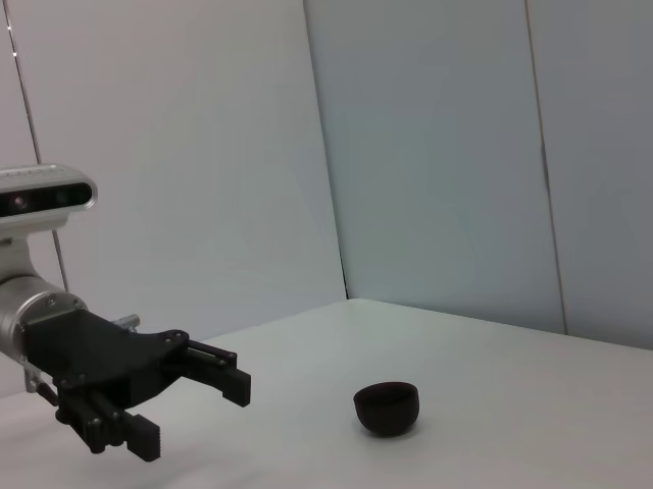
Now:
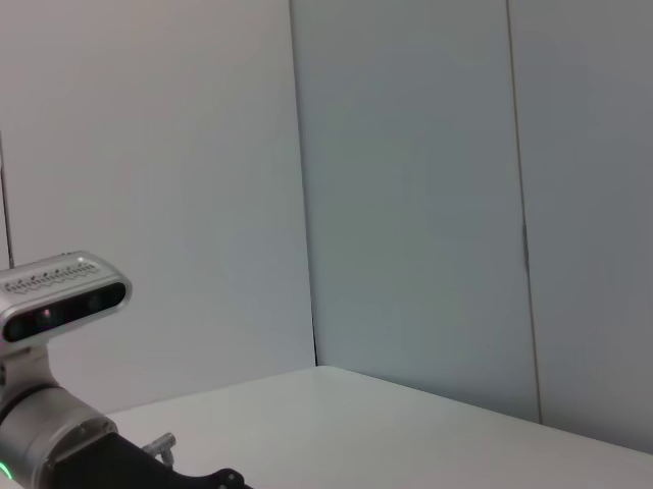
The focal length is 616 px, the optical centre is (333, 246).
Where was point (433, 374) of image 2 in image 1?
[459, 297]
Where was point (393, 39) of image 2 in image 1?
out of view
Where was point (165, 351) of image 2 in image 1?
[201, 294]
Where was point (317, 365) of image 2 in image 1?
[348, 298]
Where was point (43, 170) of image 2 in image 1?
[67, 127]
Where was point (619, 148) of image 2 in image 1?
[634, 58]
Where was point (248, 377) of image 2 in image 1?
[281, 313]
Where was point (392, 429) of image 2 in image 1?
[422, 349]
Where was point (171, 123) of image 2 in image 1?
[185, 71]
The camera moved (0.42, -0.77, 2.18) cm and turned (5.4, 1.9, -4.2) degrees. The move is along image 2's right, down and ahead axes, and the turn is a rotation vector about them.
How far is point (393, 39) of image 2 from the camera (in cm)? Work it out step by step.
Same point in image 1: out of view, so can't triangulate
Estimated depth ≈ 78.0 cm
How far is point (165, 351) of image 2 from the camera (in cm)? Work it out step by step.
Same point in image 1: (201, 294)
Lens distortion: small
Corrected for the turn = (201, 294) rotated by (-5.4, -1.9, 4.2) degrees = (172, 343)
Shift in y = 343 - 351 = -8 px, too small to triangulate
Estimated depth ≈ 83.0 cm
